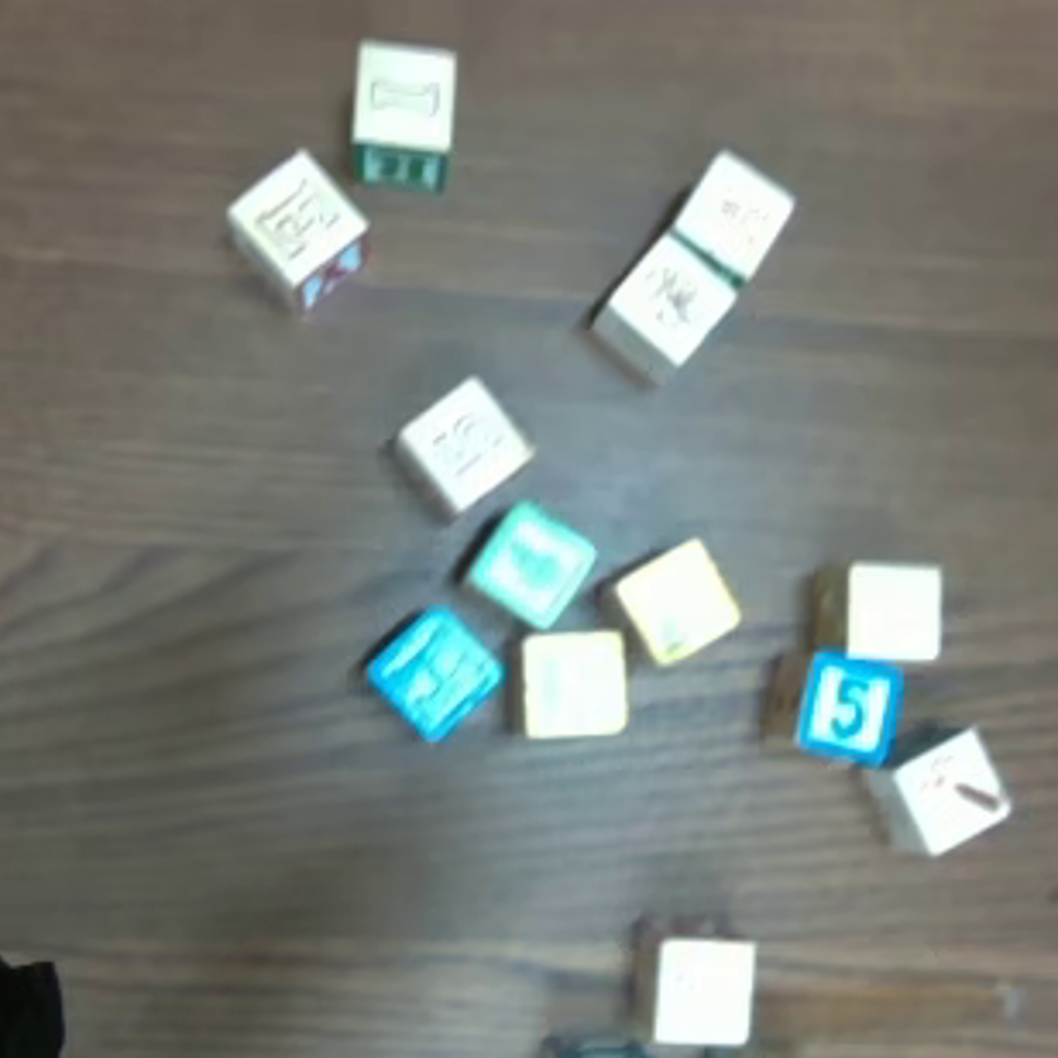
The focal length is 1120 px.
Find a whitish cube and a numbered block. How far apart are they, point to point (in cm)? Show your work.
Whitish cube: at (458, 448), depth ≈ 33.3 cm
Numbered block: at (407, 73), depth ≈ 33.5 cm
Offset across the image ≈ 11.5 cm
Depth offset = 33.5 − 33.3 = 0.2 cm
Total distance = √(offset across the image² + depth offset²) = √(11.5² + 0.2²) = 11.5 cm
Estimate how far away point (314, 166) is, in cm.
33.0
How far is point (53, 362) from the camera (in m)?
0.35
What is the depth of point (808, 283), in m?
0.39
